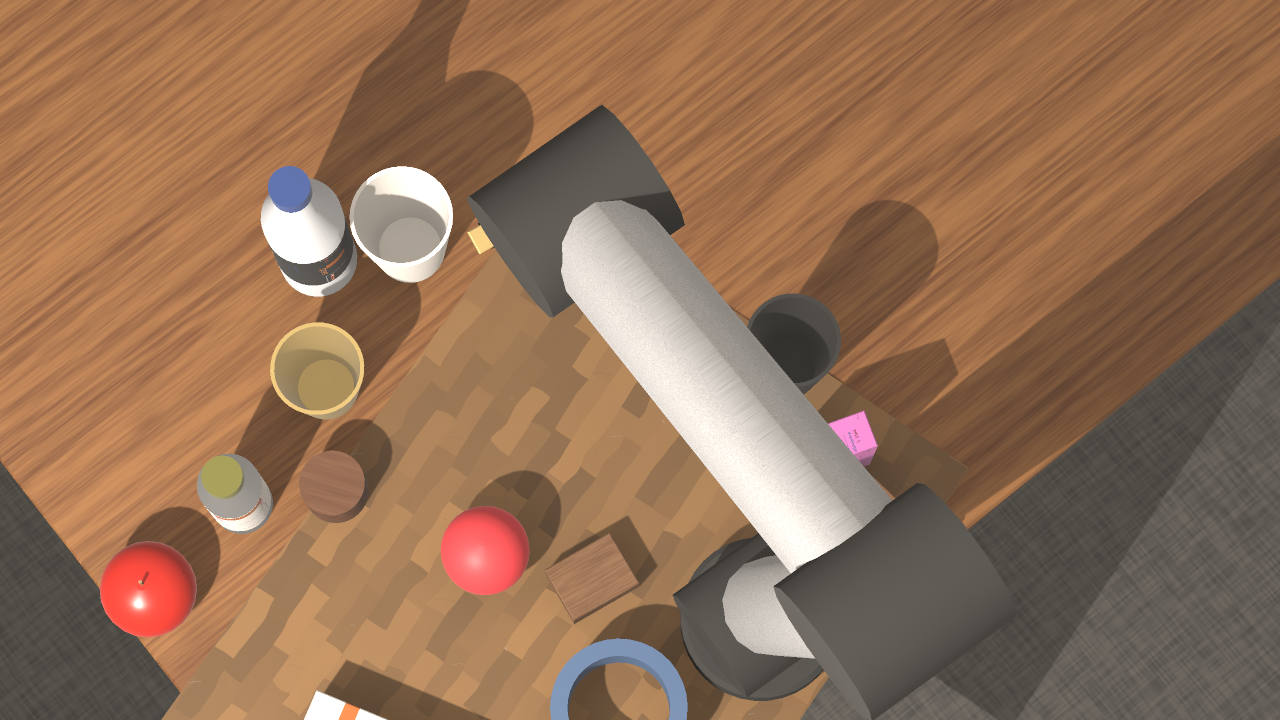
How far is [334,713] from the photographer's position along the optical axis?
2.52 metres

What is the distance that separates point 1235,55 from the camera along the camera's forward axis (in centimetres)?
266.8

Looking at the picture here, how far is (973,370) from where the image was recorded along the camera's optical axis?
8.596ft

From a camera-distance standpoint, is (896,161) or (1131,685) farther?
(1131,685)

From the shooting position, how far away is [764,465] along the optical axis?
1928 millimetres

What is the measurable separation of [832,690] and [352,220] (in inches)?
38.03

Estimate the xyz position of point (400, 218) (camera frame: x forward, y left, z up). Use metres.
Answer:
(2.636, 0.185, 0.109)

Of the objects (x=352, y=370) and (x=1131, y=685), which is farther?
(x=1131, y=685)

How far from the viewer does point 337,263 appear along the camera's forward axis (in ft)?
8.39

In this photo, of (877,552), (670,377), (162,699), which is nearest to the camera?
(877,552)

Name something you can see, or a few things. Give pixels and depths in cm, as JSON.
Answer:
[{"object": "cylinder", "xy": [333, 486], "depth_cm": 256.0}, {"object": "ball", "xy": [485, 550], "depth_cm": 252.4}]

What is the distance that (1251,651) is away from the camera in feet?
10.86

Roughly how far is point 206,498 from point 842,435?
1.539ft

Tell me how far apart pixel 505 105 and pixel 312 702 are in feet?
1.61

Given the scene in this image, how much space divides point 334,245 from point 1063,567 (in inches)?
42.34

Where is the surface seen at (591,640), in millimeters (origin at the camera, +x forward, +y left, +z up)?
(2578, 37, -212)

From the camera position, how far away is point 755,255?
263.7 cm

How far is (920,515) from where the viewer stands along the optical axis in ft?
6.13
